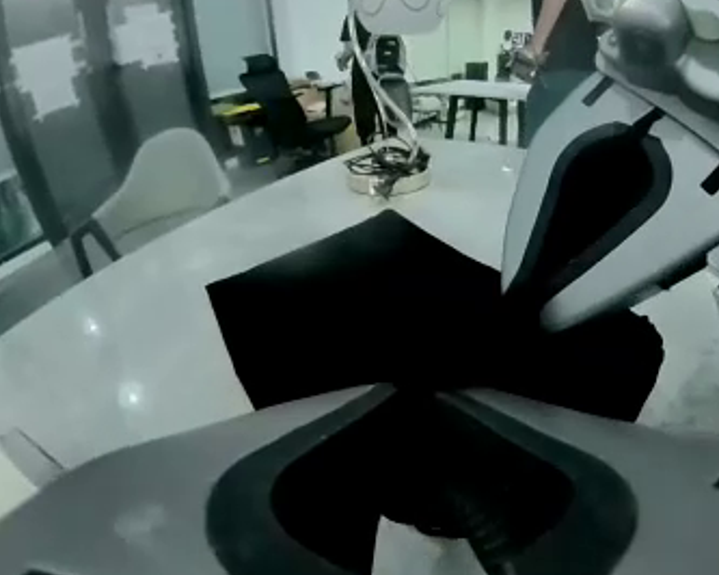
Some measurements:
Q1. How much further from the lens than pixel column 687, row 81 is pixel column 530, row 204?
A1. 6.4 cm

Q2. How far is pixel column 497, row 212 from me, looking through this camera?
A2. 41.9 cm

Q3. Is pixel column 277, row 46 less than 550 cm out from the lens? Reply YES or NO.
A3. YES

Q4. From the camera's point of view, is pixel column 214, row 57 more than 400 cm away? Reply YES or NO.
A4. NO

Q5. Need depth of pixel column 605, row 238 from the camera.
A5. 9.8 cm

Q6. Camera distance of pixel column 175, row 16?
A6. 206.4 cm

